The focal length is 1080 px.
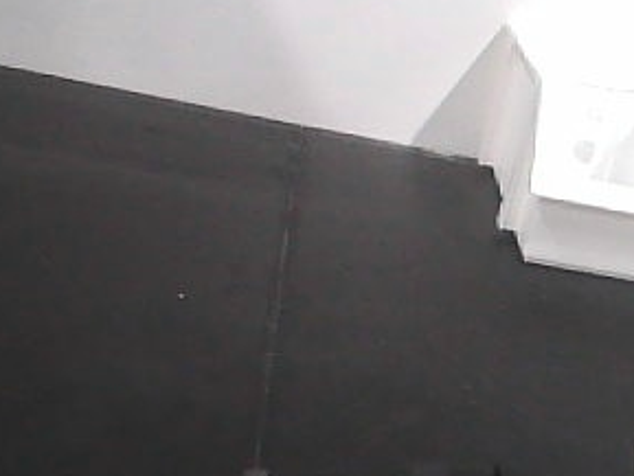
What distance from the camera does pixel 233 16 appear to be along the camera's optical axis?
2.747ft

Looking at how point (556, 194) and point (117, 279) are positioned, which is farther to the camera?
point (556, 194)

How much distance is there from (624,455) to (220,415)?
0.586 feet

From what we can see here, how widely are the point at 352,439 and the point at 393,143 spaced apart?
0.459 metres

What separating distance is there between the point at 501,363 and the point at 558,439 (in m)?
0.063

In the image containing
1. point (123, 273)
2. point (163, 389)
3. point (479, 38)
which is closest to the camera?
point (163, 389)

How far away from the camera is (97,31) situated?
2.764 feet

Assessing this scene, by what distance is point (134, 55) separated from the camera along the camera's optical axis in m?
0.850

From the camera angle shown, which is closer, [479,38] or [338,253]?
[338,253]

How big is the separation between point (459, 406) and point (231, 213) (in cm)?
20.5

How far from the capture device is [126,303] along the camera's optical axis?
1.667 ft

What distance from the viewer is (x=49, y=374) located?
1.460 ft

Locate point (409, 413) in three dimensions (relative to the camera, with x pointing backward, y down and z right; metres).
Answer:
(-0.467, 0.076, 0.040)

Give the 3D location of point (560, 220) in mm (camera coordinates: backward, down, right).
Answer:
(-679, -11, 155)

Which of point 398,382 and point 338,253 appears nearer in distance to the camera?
point 398,382

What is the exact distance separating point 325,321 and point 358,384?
5.6cm

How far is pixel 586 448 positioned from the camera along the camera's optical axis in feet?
1.540

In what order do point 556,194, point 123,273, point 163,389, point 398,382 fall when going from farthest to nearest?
point 556,194, point 123,273, point 398,382, point 163,389

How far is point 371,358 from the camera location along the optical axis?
1.658 feet

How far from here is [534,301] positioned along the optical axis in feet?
1.950

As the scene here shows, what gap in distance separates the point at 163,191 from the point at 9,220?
10.1 centimetres

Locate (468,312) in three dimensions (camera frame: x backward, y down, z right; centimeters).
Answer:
(-56.8, 3.9, 8.0)

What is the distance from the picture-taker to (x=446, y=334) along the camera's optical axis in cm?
54.0
